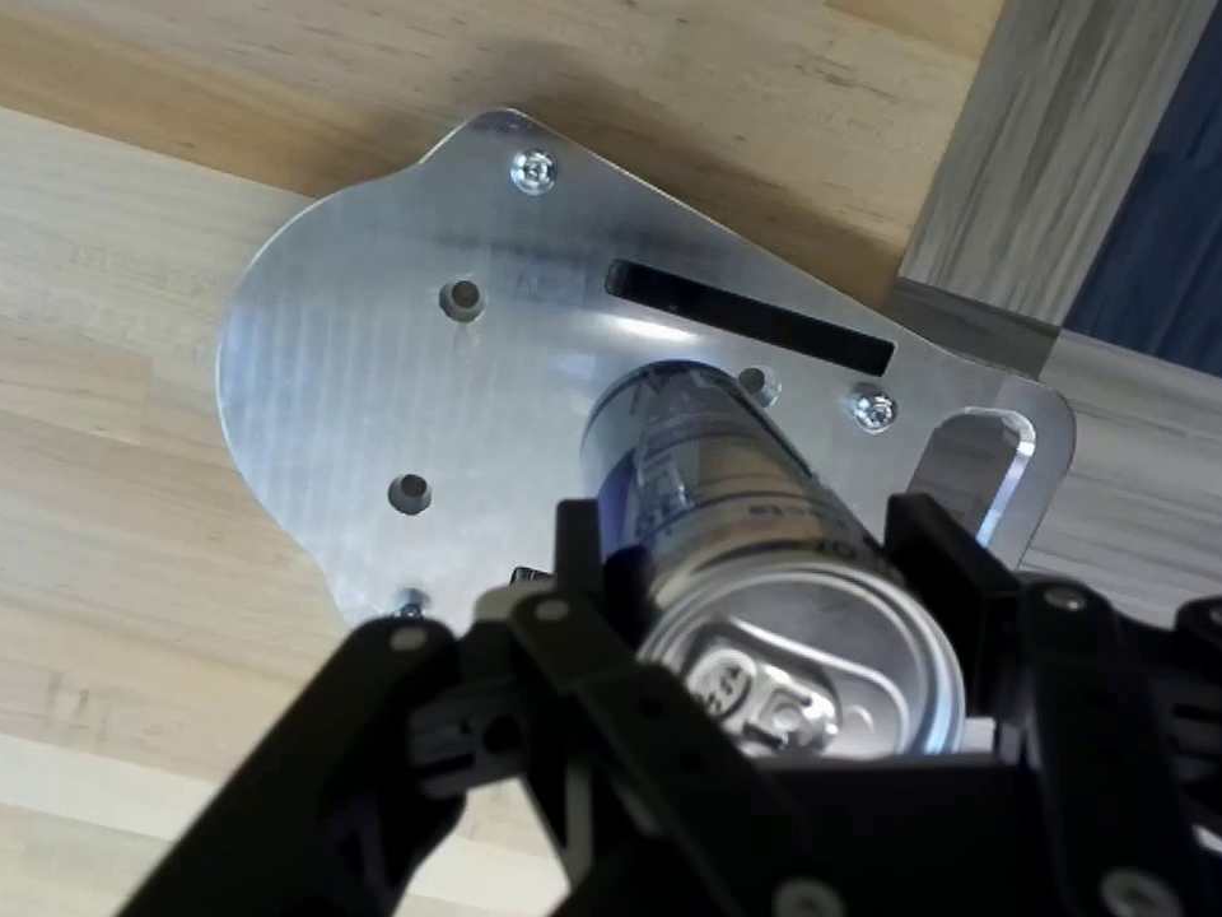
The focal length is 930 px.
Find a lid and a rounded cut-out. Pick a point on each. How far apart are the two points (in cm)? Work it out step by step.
Lid: pixel (867, 648), depth ≈ 13.1 cm
Rounded cut-out: pixel (957, 466), depth ≈ 32.4 cm
Difference in the image plane ≈ 9.5 cm
Depth difference = 32.4 − 13.1 = 19.3 cm
Straight-line distance = √(difference in the image plane² + depth difference²) = √(9.5² + 19.3²) = 21.5 cm
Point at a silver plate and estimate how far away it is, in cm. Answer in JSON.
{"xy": [350, 369], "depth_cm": 30.3}
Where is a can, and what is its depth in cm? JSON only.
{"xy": [714, 476], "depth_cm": 15.9}
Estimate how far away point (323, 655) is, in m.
0.352
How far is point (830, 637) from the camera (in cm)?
13.0
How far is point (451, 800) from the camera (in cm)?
12.1
